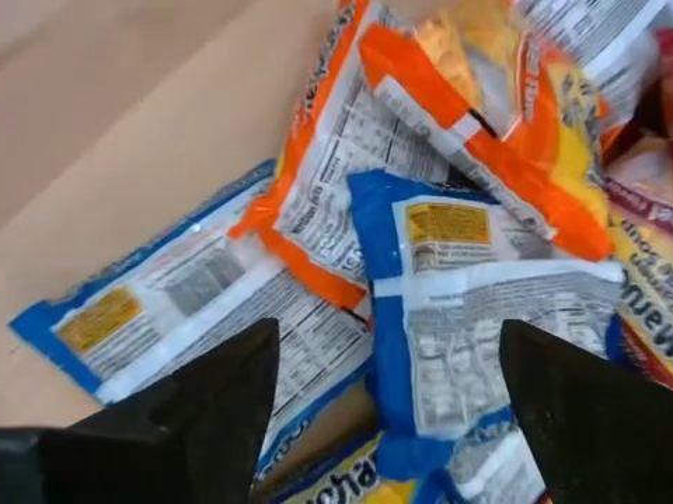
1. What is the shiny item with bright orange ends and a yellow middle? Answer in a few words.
A packet of instant noodles
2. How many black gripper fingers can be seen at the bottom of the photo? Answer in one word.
Two
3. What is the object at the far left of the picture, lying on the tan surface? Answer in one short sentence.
It is a blue and white food packet with its printed back facing up.
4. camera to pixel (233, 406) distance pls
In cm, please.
About 7.6cm from the camera.
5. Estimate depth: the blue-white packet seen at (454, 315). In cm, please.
16.8cm or so.
